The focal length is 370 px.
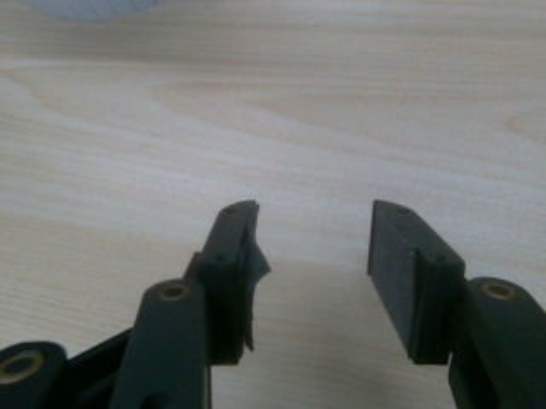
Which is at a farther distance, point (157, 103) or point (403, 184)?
point (157, 103)

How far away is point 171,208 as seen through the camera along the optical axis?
155 millimetres

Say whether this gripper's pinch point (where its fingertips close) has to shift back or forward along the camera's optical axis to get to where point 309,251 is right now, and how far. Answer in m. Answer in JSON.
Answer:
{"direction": "forward", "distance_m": 0.029}

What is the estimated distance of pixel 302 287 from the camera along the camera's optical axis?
0.138 meters

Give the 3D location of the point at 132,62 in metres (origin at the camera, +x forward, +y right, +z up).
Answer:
(0.177, -0.067, 0.068)

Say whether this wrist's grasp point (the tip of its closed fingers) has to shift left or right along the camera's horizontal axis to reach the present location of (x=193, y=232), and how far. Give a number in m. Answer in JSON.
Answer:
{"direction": "left", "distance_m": 0.043}

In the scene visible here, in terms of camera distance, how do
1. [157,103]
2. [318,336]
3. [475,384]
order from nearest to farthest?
[475,384] → [318,336] → [157,103]

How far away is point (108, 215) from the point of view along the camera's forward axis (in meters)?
0.160

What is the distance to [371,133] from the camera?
14.8cm

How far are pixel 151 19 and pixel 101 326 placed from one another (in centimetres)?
14.4

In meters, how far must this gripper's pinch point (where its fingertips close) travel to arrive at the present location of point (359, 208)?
0.037

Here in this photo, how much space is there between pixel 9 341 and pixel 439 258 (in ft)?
0.555

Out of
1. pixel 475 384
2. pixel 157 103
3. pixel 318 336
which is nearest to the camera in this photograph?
pixel 475 384

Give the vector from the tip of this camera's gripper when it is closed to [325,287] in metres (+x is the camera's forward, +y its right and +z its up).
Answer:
(0.025, 0.009, -0.024)

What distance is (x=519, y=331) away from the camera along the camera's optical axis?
0.058 meters

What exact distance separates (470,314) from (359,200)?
0.079 meters

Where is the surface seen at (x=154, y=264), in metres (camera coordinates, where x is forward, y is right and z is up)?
(0.151, -0.048, -0.024)

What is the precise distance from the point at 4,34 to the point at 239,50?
0.429 feet

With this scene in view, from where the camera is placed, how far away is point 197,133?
16.2 cm

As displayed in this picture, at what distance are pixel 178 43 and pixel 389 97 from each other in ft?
0.332

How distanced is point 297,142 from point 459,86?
2.70 inches

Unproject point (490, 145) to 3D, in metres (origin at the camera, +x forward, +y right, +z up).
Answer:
(0.139, 0.083, 0.022)

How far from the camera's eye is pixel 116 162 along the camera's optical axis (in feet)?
0.542

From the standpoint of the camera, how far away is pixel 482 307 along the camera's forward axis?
6.4 cm

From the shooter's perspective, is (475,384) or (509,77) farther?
(509,77)

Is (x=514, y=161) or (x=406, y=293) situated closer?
(x=406, y=293)

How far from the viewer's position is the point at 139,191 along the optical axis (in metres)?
0.160
